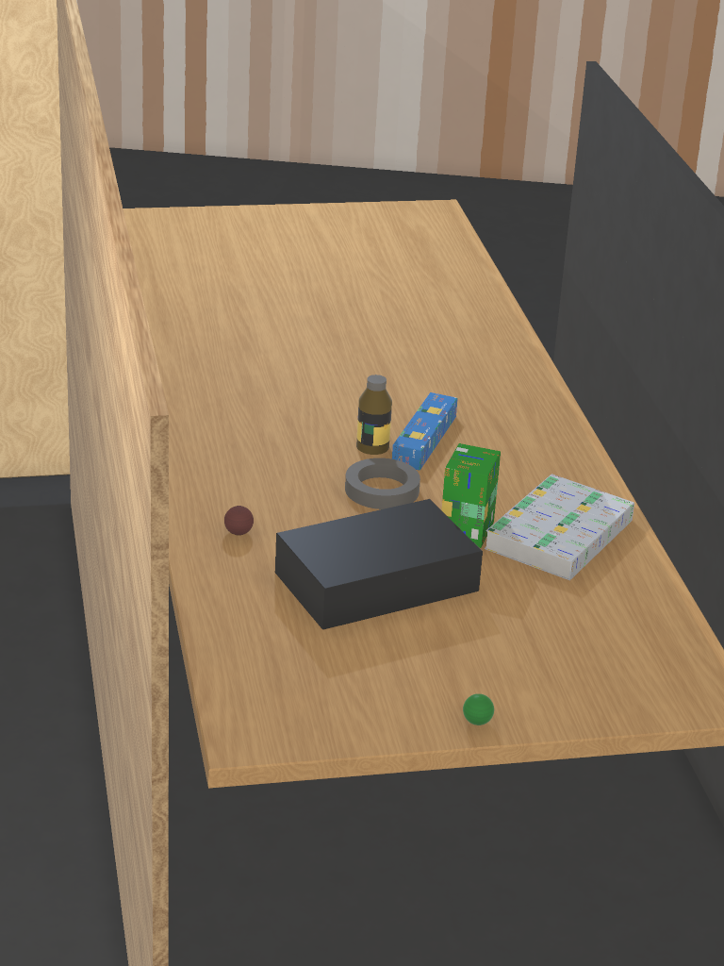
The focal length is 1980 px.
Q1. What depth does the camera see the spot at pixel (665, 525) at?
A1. 11.9 ft

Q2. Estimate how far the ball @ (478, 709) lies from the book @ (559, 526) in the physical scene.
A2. 1.5 ft

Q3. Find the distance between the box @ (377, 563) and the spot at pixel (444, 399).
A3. 1.8 ft

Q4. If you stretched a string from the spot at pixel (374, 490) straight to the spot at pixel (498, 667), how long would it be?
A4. 1.4 ft

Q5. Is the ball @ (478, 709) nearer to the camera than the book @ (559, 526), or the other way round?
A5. The ball

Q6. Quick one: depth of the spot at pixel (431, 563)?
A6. 8.9 ft

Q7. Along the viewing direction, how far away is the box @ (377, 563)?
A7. 8.9 ft

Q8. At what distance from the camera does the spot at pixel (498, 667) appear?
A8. 8.6 ft

